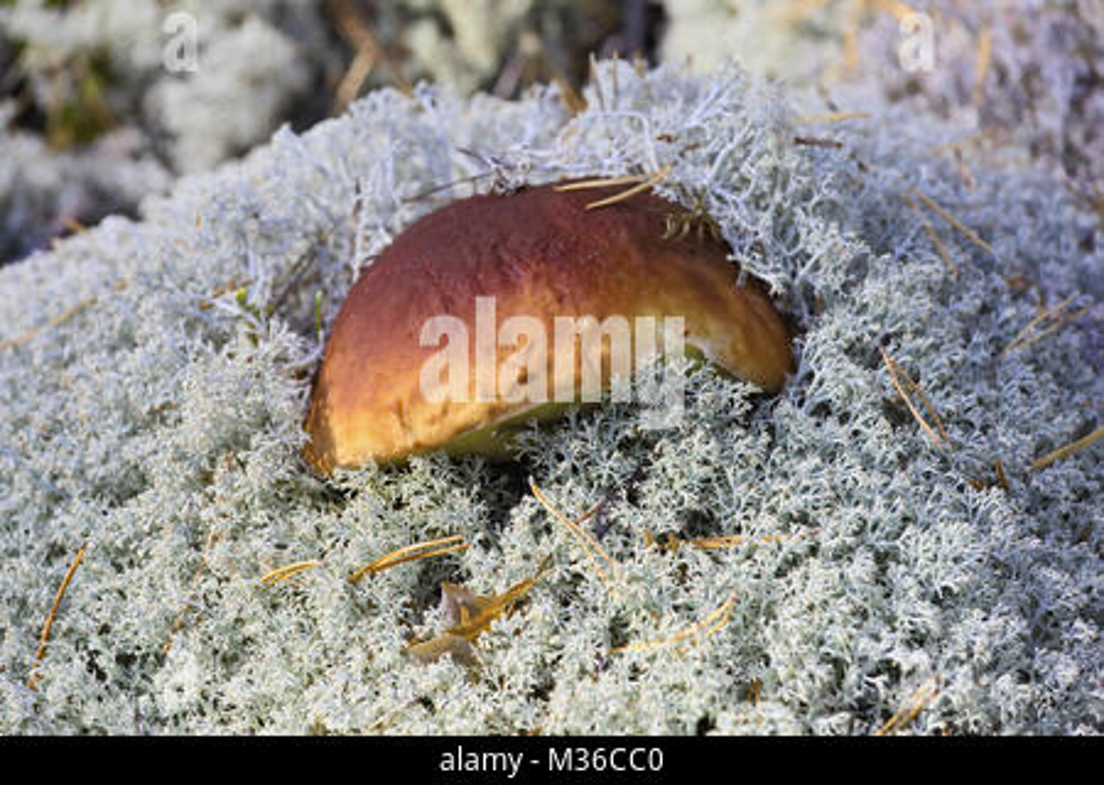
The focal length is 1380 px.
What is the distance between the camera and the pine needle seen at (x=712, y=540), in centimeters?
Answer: 31.6 cm
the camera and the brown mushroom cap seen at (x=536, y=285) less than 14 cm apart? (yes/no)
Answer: no
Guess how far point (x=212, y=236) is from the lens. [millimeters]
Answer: 399 mm
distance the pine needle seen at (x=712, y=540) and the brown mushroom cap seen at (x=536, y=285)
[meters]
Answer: 0.071 m
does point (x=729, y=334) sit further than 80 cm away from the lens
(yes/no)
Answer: no
